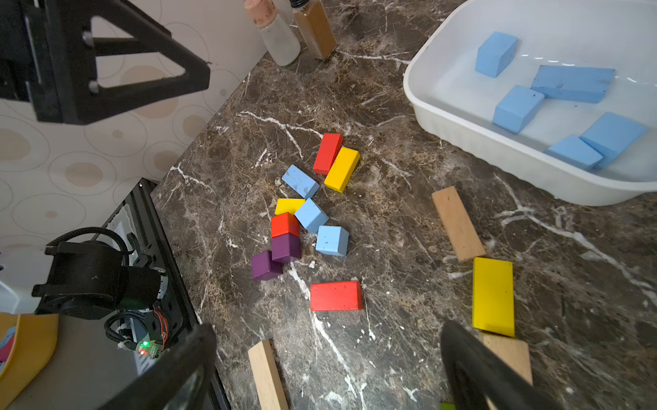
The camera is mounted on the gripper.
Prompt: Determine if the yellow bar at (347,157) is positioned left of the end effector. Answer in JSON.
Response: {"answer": false}

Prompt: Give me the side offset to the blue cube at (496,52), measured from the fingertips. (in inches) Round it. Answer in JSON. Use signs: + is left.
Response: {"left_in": -8}

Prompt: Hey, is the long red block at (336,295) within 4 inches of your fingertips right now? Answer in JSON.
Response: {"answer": false}

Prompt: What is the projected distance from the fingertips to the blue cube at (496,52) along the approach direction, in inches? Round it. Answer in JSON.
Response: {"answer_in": 10}

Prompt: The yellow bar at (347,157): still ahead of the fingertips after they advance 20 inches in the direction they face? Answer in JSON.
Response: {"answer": false}

